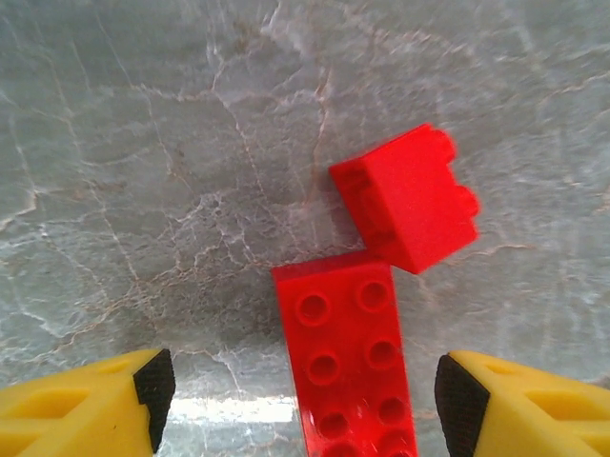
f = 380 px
The distance between the camera and the spot at pixel x=530, y=284 comes out to 13.1 cm.
The spot at pixel x=595, y=379 appears at a camera distance of 13.9 cm.
Looking through the camera, the spot at pixel x=80, y=130 is about 10.4 cm away.
From the spot at pixel x=80, y=130 to the spot at pixel x=530, y=284 it is 15.2 cm.
